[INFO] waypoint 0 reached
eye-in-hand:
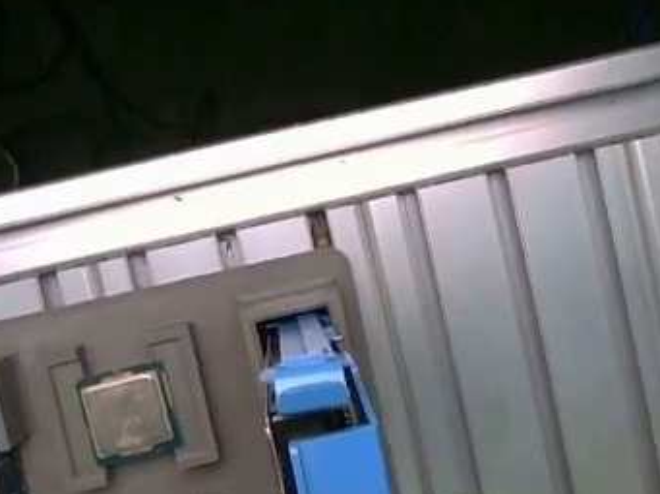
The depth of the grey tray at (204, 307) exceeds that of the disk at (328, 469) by 14.7 cm.
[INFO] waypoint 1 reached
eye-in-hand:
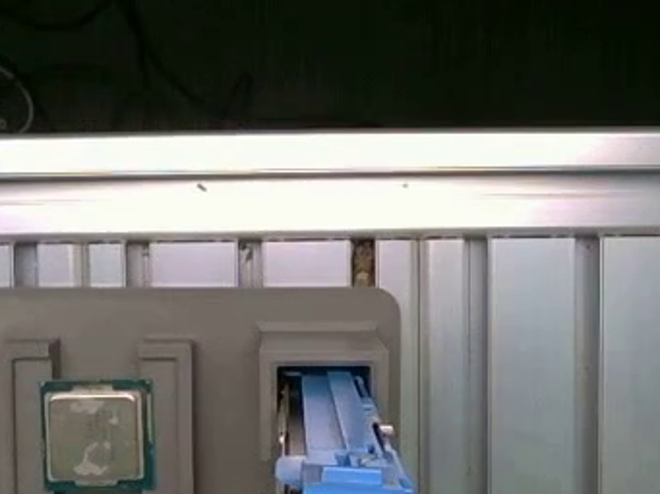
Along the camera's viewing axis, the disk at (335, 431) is 17.4 cm out.
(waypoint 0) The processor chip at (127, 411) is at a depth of 31.0 cm.
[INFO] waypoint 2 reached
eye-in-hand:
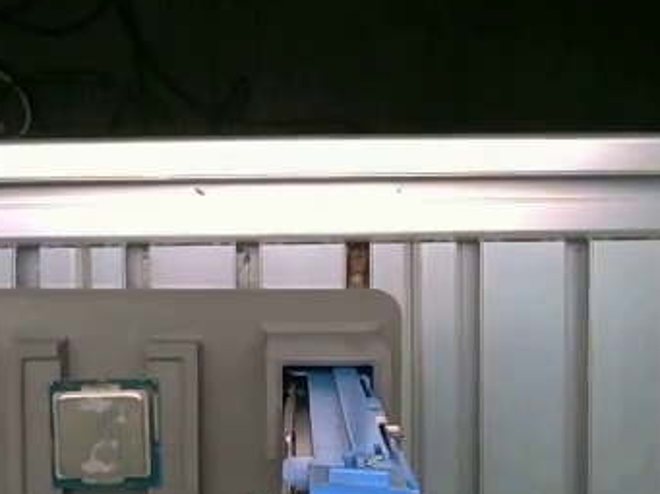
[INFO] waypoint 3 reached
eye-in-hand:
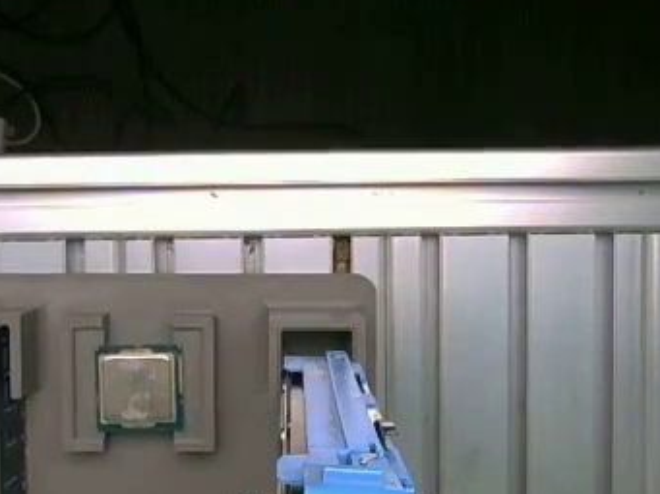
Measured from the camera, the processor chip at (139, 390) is 32.3 cm away.
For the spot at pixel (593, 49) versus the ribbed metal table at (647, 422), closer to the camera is the ribbed metal table at (647, 422).
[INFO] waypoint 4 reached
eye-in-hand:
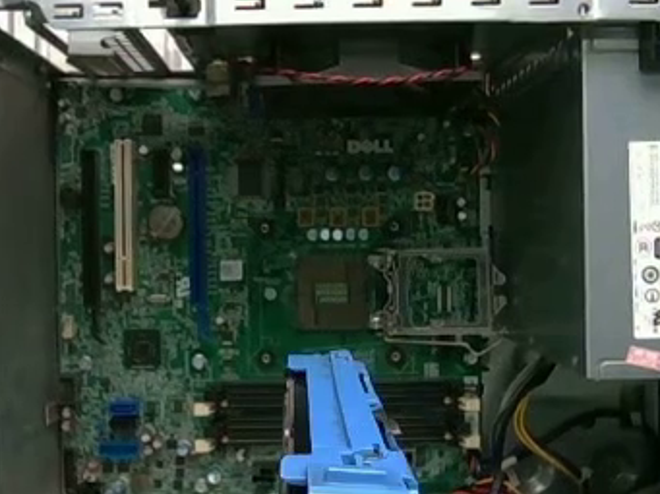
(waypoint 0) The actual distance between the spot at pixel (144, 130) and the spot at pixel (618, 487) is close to 93.9 cm.
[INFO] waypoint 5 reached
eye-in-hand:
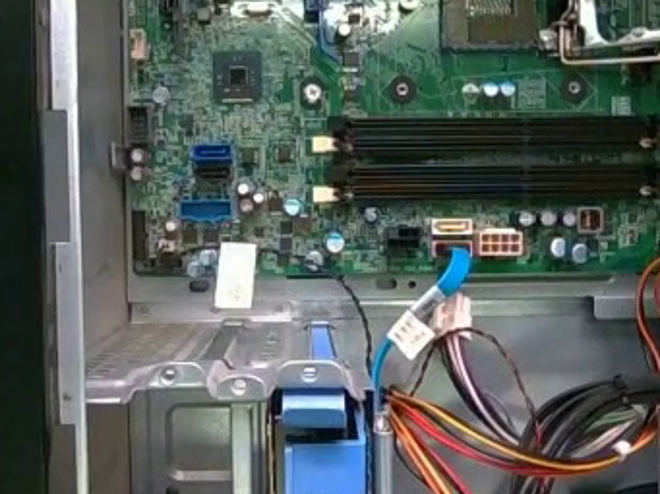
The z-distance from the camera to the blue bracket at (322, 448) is 19.8 cm.
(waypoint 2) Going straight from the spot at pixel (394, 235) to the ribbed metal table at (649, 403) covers 11.4 cm.
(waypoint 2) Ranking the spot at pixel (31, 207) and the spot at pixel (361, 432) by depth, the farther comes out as the spot at pixel (31, 207).
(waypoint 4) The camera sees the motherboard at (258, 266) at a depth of 44.1 cm.
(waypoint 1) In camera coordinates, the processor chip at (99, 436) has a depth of 25.0 cm.
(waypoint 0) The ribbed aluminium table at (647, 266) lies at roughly 34.0 cm from the camera.
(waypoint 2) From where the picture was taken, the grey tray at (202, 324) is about 26.9 cm away.
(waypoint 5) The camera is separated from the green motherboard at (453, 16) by 33.2 cm.
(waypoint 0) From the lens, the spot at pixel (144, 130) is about 114.1 cm away.
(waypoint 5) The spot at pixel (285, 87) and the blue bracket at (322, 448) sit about 18.1 cm from each other.
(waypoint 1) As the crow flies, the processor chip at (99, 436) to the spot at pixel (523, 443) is 14.8 cm.
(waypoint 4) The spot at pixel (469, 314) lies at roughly 44.2 cm from the camera.
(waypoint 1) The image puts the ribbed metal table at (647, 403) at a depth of 28.0 cm.
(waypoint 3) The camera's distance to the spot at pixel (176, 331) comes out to 32.7 cm.
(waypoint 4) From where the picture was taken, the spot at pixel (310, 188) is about 44.1 cm away.
